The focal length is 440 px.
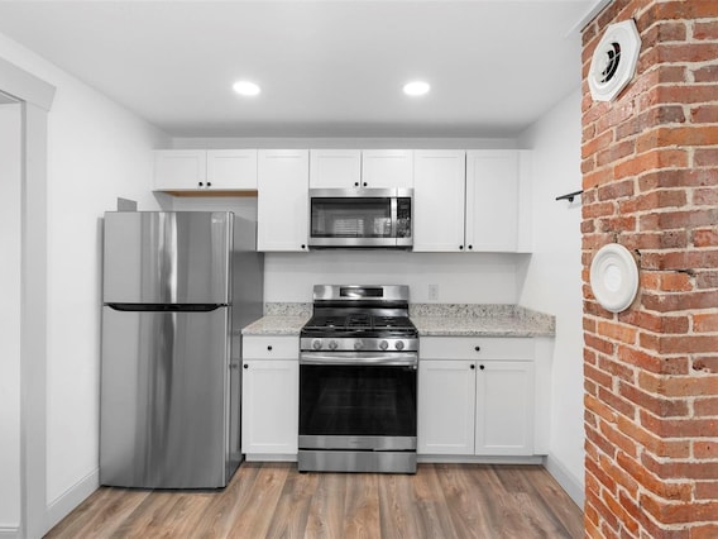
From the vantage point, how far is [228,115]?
312cm

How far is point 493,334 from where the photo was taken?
2963 millimetres

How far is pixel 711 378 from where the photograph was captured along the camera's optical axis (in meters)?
1.39

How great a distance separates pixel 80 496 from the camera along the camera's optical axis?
2567 mm

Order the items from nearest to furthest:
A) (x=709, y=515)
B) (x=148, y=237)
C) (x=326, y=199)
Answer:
(x=709, y=515) → (x=148, y=237) → (x=326, y=199)

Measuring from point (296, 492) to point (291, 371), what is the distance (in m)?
0.74

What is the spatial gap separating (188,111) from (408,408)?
2495 millimetres

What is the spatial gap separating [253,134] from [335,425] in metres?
2.30

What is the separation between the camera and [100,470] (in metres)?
2.75

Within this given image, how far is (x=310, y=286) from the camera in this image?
368 cm

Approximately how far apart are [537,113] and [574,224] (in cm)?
93

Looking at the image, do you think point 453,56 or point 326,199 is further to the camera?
point 326,199

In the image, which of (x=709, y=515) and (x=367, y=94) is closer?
(x=709, y=515)

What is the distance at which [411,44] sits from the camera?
207 centimetres

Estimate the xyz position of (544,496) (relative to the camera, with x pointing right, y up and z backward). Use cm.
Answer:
(111, -136, -263)

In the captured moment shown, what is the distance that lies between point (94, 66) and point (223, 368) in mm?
1804

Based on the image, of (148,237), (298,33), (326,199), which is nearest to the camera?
(298,33)

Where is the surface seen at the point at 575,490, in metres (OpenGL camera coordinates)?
(1.26, -1.28, -2.56)

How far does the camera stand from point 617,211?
5.31ft

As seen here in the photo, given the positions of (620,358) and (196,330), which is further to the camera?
(196,330)

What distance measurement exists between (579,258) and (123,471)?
9.76 ft

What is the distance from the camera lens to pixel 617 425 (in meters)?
1.62

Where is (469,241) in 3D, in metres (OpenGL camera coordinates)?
(0.83, 0.21, -3.31)
